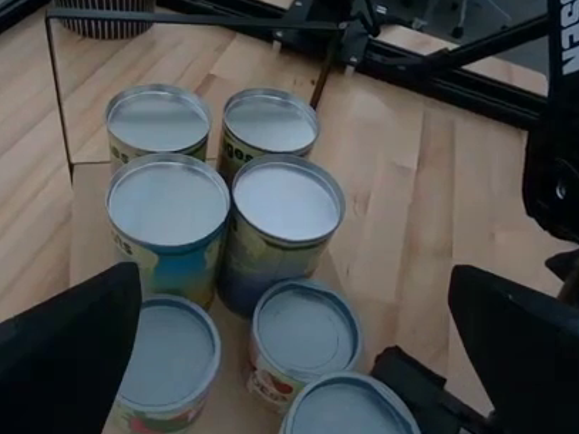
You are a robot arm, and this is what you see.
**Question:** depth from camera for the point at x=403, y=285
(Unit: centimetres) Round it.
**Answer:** Looks like 43 centimetres.

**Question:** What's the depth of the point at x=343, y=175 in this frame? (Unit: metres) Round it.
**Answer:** I'd estimate 0.51 metres.

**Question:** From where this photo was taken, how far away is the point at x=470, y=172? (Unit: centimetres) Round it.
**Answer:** About 57 centimetres.

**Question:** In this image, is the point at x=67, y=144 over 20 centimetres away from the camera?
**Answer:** Yes.

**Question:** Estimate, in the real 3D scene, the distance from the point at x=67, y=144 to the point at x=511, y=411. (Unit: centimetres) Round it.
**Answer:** Best guess: 44 centimetres.

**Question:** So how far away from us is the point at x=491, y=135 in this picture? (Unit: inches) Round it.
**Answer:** 25 inches or so.

